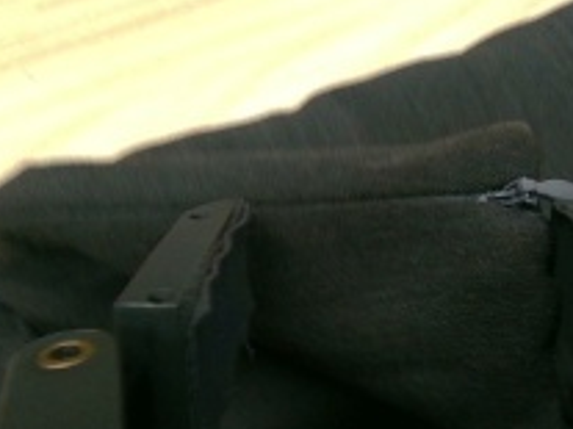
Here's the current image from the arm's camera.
1. Tell me the distance from the viewpoint to the skirt at <383, 258>. [millimeters] Roughly is fine. Digits only.
116
2. How far away does the surface at <173, 358> sit from the point where this was shot? [millimeters] Roughly is fine. Digits only.
73
3. If you measured from the camera, how much farther would the surface at <17, 314> be than the surface at <474, 316>? [millimeters] Roughly is fine. Digits only.
36
4. From this vantage point, how far off is the surface at <120, 391>? [millimeters] Roughly is fine. Digits only.
64
5. What's the depth of the surface at <505, 208> in this frame? [millimeters] Roughly is fine. Digits only.
110
6. In this picture, how far from the camera is the surface at <197, 286>? [millimeters] Roughly is fine. Digits only.
77
